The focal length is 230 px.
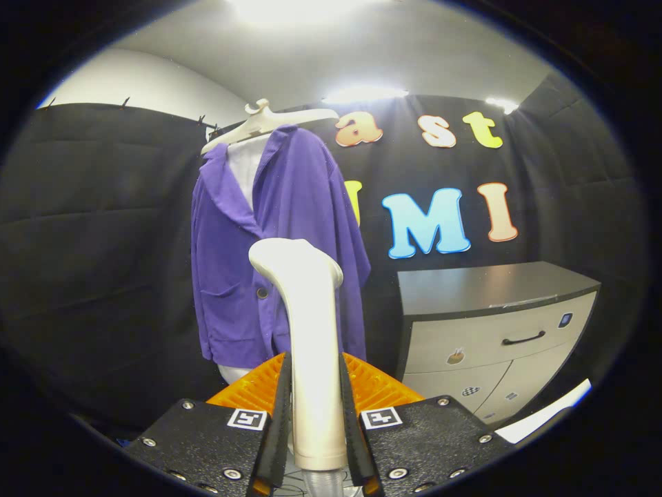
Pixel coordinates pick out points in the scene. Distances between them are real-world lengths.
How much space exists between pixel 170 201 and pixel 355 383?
1151mm

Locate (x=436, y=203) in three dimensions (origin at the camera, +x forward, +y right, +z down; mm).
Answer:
(853, 442, -214)

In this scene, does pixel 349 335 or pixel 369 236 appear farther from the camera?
pixel 369 236

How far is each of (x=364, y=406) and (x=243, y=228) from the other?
397mm

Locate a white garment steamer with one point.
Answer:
[310, 331]

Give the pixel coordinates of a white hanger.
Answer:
(265, 123)

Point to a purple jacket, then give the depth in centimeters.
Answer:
(311, 203), 40.0 centimeters

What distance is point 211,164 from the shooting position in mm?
421

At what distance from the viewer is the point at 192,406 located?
0.054 meters

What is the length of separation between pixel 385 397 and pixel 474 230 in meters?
0.926

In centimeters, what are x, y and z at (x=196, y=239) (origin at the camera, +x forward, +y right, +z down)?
(46.7, -31.5, -2.8)

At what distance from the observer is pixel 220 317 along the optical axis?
0.437 metres

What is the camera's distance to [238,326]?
0.421 metres

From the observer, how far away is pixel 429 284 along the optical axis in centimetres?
50.2

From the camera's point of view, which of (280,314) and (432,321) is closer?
(432,321)

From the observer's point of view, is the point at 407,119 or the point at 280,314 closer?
the point at 280,314

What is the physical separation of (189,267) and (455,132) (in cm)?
148.8

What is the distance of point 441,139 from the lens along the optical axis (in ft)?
2.762

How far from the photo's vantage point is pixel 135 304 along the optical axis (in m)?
0.652

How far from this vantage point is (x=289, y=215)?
0.395 meters
